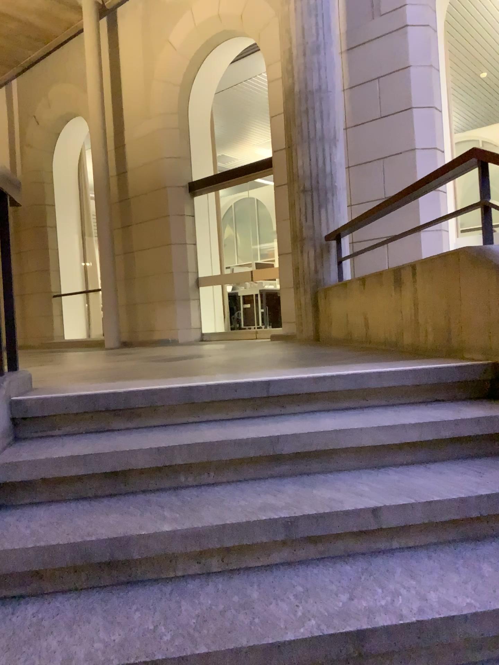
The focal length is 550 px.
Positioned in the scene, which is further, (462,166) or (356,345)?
(356,345)

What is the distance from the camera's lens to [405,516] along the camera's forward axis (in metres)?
1.61

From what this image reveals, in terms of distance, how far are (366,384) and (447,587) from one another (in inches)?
39.0

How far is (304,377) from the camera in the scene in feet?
7.38

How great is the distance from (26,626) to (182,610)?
14.5 inches

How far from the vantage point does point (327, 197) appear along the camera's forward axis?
16.2 feet

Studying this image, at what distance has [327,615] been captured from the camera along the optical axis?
50.4 inches

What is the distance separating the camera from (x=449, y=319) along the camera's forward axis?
8.73ft

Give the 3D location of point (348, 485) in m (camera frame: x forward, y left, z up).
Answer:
(1.72, -0.31, -0.50)

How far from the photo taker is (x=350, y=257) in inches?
175

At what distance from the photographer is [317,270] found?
16.1ft

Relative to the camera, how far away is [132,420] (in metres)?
2.08

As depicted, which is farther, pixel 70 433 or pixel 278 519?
pixel 70 433

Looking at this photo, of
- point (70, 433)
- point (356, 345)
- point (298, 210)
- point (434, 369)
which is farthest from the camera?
point (298, 210)

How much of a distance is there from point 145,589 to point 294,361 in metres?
1.46

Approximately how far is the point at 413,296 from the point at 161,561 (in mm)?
2078

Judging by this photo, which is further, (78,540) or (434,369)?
(434,369)

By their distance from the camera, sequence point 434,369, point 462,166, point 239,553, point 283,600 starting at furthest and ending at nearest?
point 462,166
point 434,369
point 239,553
point 283,600

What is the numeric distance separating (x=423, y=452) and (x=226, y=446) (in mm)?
715

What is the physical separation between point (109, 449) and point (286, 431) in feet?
1.95

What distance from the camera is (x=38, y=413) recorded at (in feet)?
6.85

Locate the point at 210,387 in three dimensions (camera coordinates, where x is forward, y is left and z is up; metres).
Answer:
(2.18, 0.15, -0.24)

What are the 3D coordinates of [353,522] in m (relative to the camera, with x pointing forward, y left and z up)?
(1.59, -0.30, -0.56)
